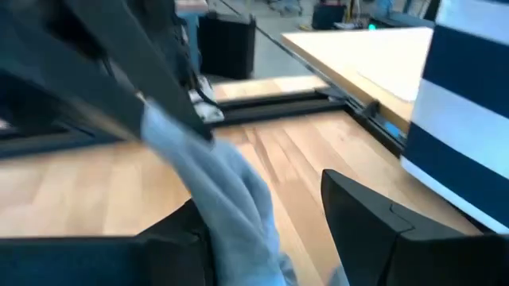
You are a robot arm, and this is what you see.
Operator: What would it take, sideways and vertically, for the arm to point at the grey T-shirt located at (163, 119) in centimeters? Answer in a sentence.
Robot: You point straight at the grey T-shirt located at (163, 119) after moving 3.4 centimeters left and 3.7 centimeters up.
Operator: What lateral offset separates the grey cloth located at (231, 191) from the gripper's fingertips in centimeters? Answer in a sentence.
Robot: The off-center distance of the grey cloth located at (231, 191) from the gripper centerline is 1.7 centimeters left.
